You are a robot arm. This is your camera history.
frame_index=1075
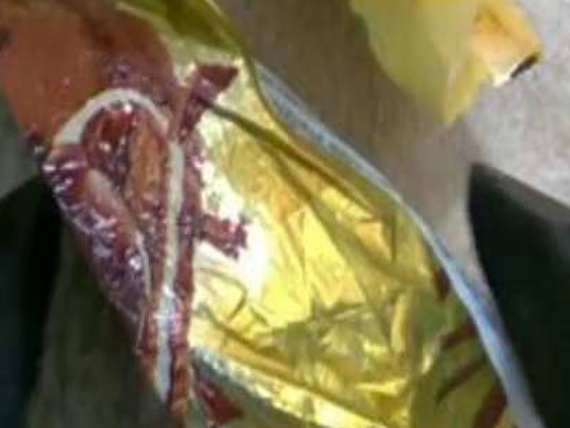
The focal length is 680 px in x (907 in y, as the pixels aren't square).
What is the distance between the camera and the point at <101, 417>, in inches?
4.8 inches
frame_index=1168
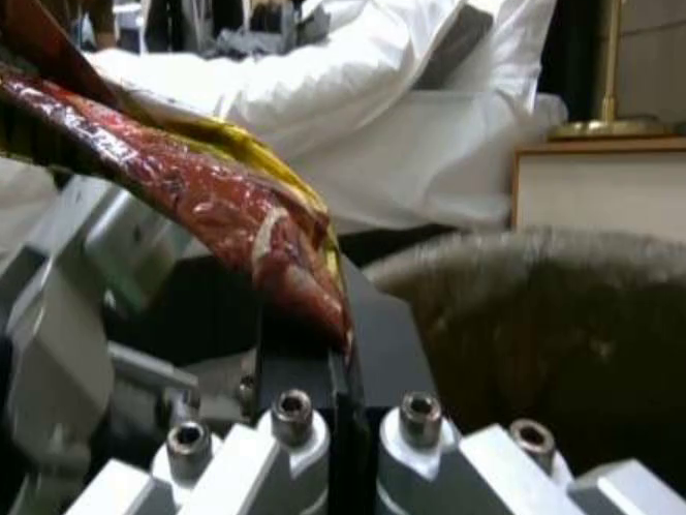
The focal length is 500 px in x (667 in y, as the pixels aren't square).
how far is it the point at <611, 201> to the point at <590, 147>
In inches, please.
3.3 inches
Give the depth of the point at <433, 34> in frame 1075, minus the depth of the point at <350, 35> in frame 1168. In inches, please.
-30.9 inches
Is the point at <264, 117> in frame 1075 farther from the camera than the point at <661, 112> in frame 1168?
no
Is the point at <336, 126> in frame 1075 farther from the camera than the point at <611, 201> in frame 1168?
no
